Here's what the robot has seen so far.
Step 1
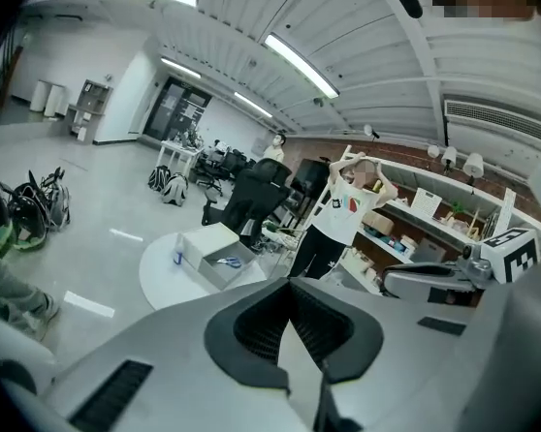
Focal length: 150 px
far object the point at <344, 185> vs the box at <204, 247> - the point at <344, 185>
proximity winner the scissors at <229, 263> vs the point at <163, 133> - the scissors at <229, 263>
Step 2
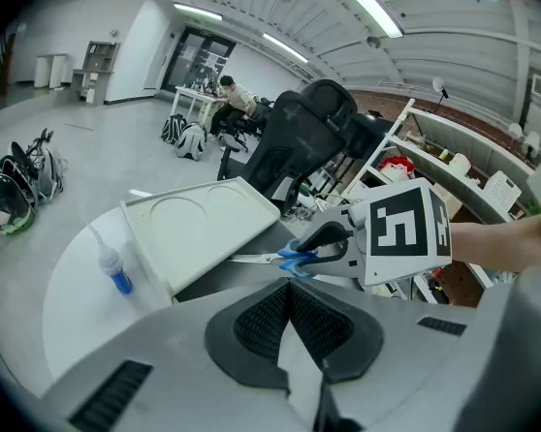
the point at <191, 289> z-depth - 0.19 meters
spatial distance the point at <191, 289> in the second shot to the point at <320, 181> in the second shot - 2.95 meters
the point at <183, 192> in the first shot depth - 2.02 meters
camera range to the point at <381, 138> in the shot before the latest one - 1.95 meters
